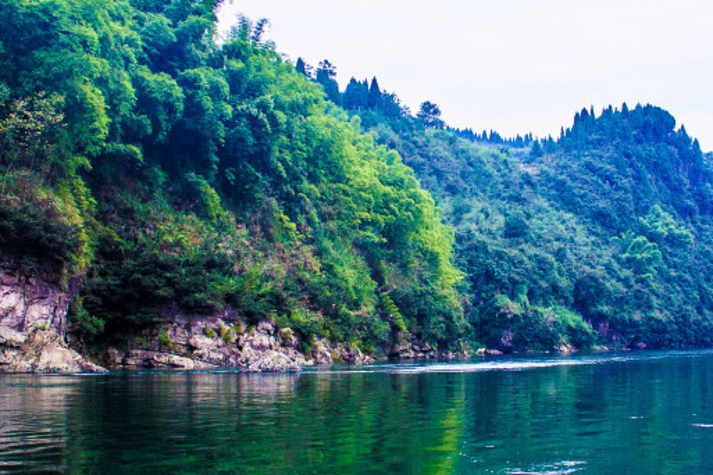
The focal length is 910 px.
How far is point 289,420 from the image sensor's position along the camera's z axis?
46.1 ft

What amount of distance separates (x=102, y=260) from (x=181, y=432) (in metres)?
33.2

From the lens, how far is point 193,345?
4247 cm

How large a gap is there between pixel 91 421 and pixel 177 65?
44.0 metres

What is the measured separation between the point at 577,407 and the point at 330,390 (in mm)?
7615

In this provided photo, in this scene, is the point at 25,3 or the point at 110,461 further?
the point at 25,3

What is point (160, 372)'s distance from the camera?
35429mm

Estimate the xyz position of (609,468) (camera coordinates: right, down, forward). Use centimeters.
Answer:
(239, 219, 844)

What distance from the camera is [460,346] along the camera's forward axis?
2836 inches

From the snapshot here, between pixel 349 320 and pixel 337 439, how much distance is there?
1785 inches

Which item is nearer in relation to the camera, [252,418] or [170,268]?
[252,418]

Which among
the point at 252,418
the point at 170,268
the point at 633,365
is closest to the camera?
the point at 252,418

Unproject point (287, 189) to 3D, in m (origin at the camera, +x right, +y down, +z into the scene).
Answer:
(-4.46, -3.15, 60.64)

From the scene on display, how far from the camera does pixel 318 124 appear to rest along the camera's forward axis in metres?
64.9

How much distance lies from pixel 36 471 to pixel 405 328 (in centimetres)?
5608

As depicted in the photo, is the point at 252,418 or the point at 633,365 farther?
the point at 633,365

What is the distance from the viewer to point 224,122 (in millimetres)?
54695

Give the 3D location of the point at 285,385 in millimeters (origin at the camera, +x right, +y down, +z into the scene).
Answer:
(-1882, 4016, 25159)

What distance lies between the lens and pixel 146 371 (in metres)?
37.3

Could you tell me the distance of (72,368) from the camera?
35616 mm

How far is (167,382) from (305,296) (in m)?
27.5

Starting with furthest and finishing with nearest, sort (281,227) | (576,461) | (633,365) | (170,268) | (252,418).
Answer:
(281,227) → (170,268) → (633,365) → (252,418) → (576,461)

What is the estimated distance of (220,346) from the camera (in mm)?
43329
